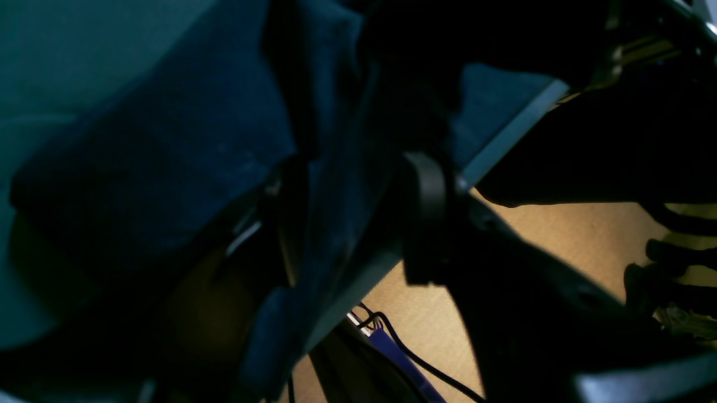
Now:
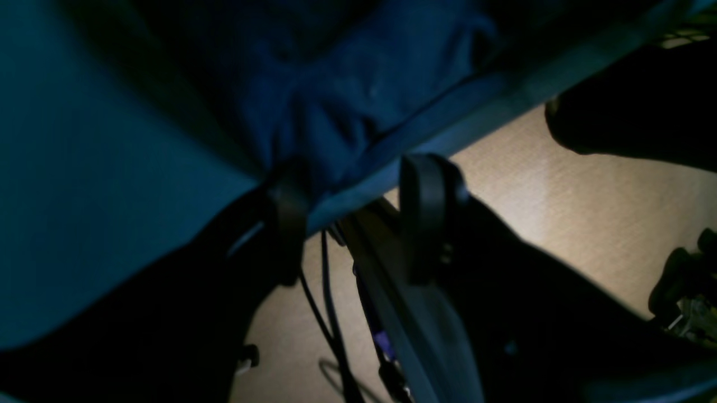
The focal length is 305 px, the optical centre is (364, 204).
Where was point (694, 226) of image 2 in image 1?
[635, 241]
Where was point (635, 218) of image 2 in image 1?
[578, 249]
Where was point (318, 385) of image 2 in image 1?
out of view
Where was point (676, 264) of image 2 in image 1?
[635, 280]
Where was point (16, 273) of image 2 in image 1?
out of view
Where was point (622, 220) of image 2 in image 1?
[569, 254]
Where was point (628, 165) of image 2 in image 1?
[553, 206]
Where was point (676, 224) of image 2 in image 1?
[614, 244]
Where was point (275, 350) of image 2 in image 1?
out of view
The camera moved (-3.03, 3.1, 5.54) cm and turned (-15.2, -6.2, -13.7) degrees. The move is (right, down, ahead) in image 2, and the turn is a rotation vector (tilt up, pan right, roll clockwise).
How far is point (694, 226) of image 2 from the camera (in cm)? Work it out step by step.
Same point in image 1: (635, 241)
Lens distortion: too large to triangulate
Depth ≈ 124.3 cm
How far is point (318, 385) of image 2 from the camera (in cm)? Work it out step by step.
Same point in image 1: out of view, so can't triangulate
Depth ≈ 115.0 cm
